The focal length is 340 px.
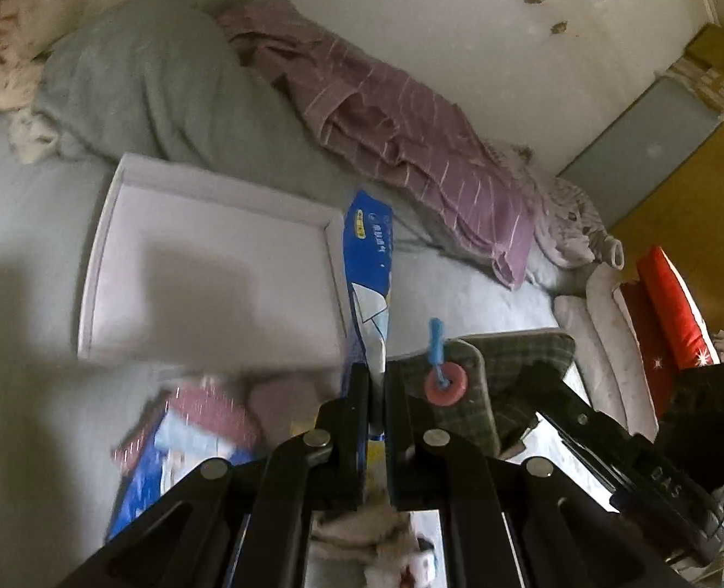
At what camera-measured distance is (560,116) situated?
114.7cm

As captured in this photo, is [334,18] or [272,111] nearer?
[272,111]

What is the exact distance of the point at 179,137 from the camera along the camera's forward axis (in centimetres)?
29.2

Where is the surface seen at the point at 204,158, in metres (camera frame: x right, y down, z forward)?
(-0.174, -0.148, 0.318)

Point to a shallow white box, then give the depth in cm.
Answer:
(214, 263), 30.4 cm

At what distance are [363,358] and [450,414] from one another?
0.066 meters

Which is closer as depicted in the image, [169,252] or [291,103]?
[169,252]

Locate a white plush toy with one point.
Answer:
(405,569)

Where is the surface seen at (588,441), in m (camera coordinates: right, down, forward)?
(0.108, 0.072, 0.123)

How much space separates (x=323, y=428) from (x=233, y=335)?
0.222m

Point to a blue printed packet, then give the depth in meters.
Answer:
[370,269], 0.126 meters

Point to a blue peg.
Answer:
[436, 345]

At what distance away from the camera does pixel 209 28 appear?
0.289m

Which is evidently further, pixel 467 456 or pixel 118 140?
pixel 118 140

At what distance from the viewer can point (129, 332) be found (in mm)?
225

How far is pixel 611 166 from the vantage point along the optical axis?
115.5 cm

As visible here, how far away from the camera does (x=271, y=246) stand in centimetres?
36.0

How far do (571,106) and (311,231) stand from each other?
4.653 feet

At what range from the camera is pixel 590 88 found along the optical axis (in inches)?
39.80

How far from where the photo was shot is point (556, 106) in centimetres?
110.5

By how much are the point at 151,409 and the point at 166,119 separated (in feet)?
0.922
